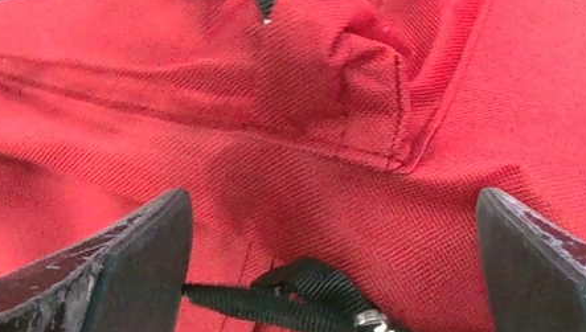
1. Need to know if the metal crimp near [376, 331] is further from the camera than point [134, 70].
No
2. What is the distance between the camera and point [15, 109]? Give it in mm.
190 millimetres
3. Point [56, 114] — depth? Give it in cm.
18.6 centimetres
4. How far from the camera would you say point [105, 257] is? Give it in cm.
10.2 centimetres
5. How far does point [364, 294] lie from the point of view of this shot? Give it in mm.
148 millimetres
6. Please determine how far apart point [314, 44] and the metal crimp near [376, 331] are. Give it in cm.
7.3 centimetres
